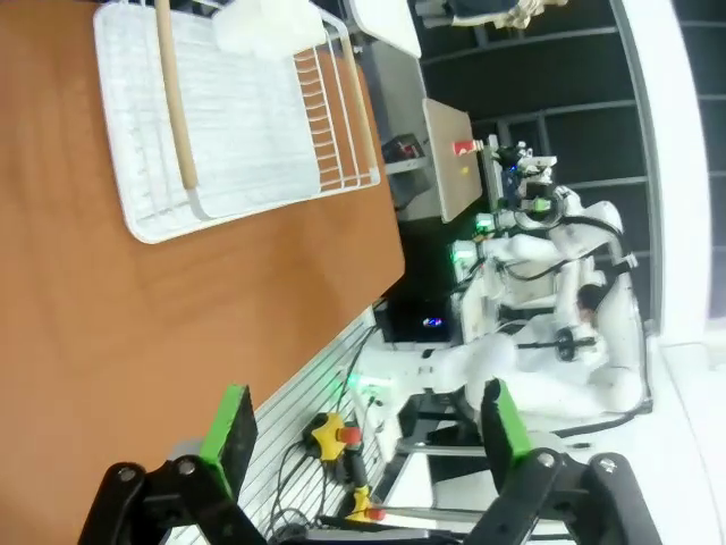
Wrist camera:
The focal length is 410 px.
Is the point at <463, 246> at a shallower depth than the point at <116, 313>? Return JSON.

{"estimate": false}

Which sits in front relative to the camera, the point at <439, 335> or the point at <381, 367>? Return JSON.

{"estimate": "point at <381, 367>"}

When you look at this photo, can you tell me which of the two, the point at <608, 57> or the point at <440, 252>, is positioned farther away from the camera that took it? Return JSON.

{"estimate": "point at <608, 57>"}

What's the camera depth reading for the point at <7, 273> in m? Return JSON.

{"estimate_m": 0.27}

